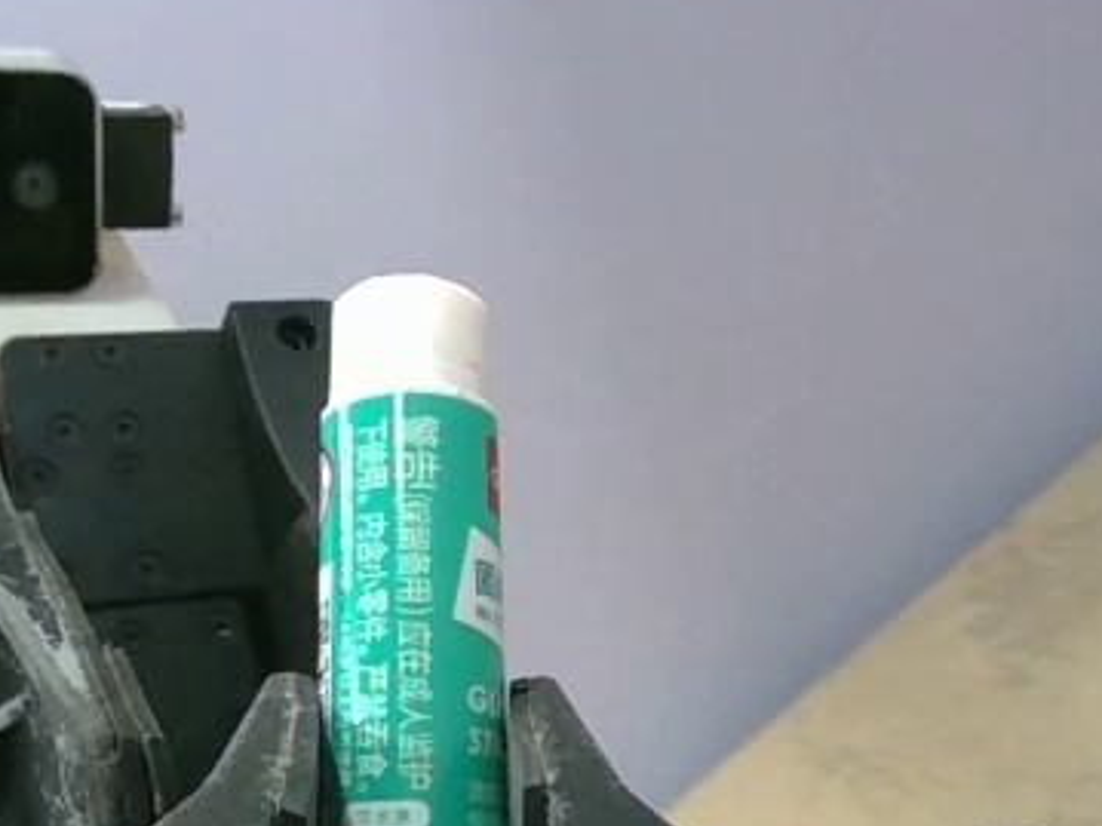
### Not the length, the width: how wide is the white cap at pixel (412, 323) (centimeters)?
Something like 1.7 cm.

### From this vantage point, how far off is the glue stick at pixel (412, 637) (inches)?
Estimated at 5.1 in.

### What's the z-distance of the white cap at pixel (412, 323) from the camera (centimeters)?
Roughly 14.4 cm.

